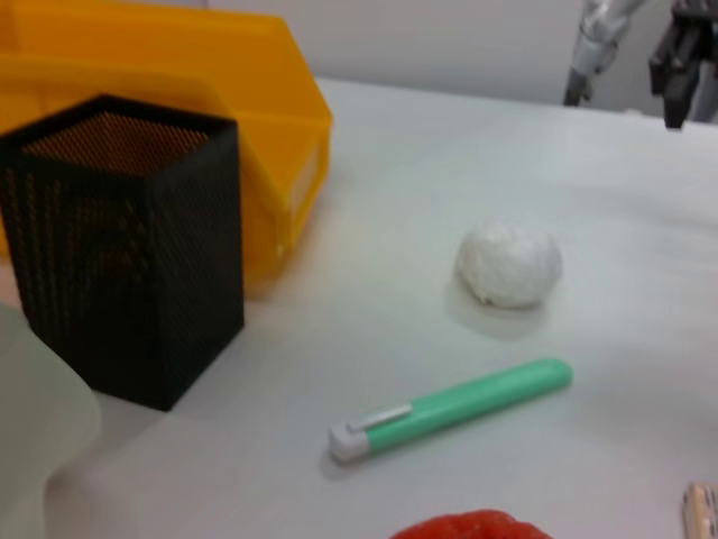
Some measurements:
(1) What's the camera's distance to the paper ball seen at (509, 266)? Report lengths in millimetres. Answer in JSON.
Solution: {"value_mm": 360}
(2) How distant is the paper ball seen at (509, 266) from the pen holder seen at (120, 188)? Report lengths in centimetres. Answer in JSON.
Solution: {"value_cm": 20.3}
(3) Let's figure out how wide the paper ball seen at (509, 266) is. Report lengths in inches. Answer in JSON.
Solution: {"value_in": 2.2}
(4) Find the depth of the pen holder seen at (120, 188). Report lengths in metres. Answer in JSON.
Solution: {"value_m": 0.248}
